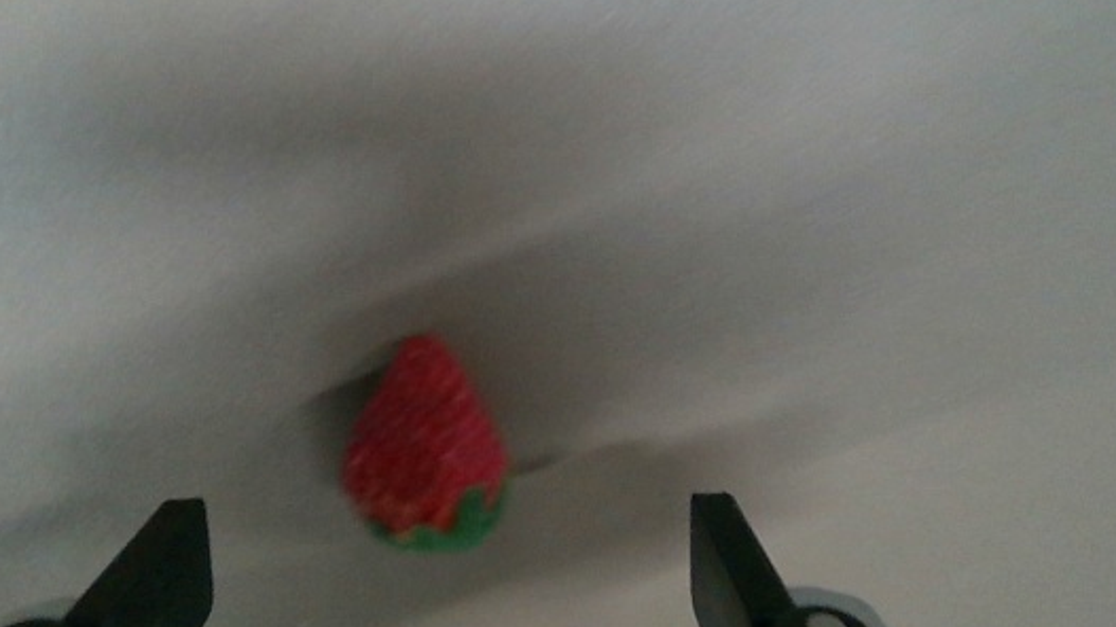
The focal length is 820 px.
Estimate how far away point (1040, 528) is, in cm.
17.3
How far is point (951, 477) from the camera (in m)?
0.169
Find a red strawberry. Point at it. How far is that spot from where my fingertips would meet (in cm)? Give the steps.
Where the fingertips would meet: pixel (451, 509), depth: about 16.4 cm
Red strawberry: pixel (426, 462), depth: about 14.6 cm
Ahead = object depth - fingertip depth = 14.6 - 16.4 = -1.8 cm
Right of the fingertips: about -0.3 cm
Down from the fingertips: about -1.5 cm
Distance = sqrt(ahead^2 + right^2 + down^2) = sqrt((-1.8)^2 + (-0.3)^2 + (-1.5)^2) = 2.4 cm
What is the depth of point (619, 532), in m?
0.170
